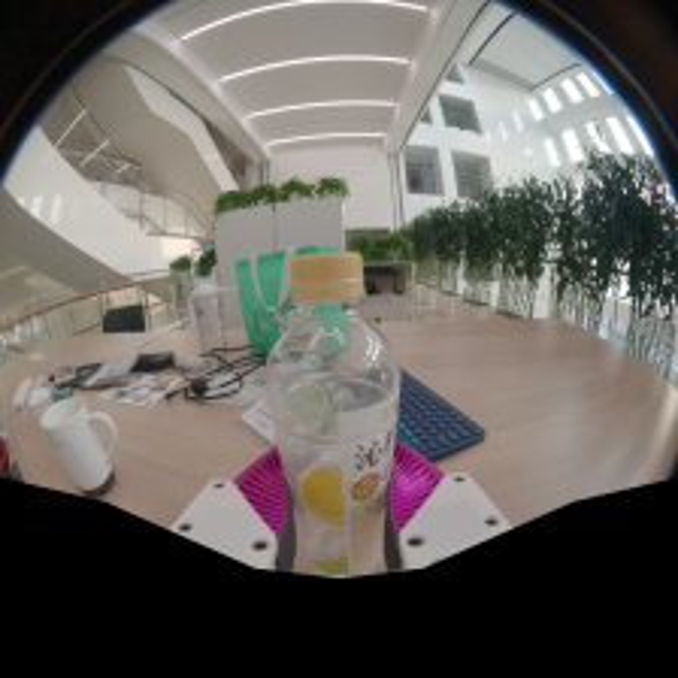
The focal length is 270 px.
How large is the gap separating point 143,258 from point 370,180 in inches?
268.07

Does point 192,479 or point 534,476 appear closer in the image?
point 534,476

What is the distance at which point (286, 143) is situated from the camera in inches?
270.64

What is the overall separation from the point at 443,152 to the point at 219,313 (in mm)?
8096

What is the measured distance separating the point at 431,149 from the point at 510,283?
610.9cm

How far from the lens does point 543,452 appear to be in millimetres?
231

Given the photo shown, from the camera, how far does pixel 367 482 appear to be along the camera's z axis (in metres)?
0.101

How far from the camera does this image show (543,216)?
1.725 m

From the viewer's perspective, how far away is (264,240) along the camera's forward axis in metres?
2.853

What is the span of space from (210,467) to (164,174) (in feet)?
22.416

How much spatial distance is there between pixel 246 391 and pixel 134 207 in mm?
5677

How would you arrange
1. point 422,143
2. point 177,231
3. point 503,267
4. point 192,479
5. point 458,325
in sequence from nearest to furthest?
point 192,479, point 458,325, point 503,267, point 177,231, point 422,143

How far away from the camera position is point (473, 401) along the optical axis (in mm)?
384

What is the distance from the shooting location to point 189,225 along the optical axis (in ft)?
17.690

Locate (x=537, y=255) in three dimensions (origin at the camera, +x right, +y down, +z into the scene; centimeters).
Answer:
(192.2, -79.4, 193.1)

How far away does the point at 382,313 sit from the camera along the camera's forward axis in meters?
3.421

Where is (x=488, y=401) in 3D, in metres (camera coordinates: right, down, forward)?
(0.247, 0.105, 0.379)

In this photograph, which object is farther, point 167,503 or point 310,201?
point 310,201

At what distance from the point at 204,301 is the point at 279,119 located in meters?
8.210

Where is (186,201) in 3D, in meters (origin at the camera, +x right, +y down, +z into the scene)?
(-3.728, -3.323, 5.006)

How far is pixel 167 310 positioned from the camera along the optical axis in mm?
4807

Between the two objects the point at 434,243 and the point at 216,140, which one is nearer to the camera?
the point at 434,243

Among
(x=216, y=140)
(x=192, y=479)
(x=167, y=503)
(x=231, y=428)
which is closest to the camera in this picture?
(x=167, y=503)
